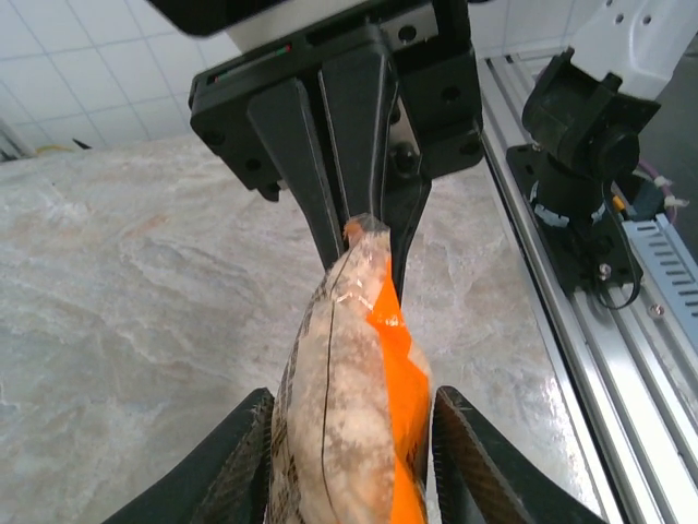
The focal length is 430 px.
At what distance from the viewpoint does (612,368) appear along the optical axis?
33.5 cm

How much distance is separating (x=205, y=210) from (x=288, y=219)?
11.0 cm

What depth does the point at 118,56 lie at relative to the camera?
60.1 cm

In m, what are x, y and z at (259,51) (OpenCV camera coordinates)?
(-0.031, -0.074, 0.148)

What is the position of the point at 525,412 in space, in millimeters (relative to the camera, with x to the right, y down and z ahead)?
(136, 113, 325)

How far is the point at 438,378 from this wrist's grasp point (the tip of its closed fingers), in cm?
27.2

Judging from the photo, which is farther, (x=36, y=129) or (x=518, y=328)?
(x=36, y=129)

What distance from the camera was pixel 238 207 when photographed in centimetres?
51.1

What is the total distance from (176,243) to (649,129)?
22.54 inches

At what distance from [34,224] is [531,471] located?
656 mm

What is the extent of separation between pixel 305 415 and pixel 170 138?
64.7 centimetres

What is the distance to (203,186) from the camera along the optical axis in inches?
21.45

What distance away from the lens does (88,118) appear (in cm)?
67.5

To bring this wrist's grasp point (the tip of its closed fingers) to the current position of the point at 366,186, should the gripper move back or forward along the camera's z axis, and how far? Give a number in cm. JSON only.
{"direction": "forward", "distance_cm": 2.3}

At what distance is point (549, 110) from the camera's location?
1.120 ft

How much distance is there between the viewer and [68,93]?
2.104 feet

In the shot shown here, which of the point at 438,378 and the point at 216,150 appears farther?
the point at 438,378

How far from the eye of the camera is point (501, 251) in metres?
0.419

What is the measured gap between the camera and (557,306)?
374 mm

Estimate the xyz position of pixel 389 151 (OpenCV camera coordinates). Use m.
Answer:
(0.015, -0.040, 0.153)

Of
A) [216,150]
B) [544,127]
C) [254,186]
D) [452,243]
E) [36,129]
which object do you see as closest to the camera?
[216,150]

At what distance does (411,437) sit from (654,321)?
0.374m

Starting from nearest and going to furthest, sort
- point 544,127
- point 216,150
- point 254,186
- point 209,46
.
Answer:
point 216,150 < point 254,186 < point 544,127 < point 209,46

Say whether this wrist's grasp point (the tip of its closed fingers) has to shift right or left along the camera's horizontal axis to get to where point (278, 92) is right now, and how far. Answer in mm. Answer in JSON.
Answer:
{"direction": "left", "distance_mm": 23}

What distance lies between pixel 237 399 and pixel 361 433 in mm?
332

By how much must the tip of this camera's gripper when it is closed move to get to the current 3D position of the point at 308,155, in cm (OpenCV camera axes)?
(-1.3, -6.5, 3.2)

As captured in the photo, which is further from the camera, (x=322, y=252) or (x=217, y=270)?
(x=217, y=270)
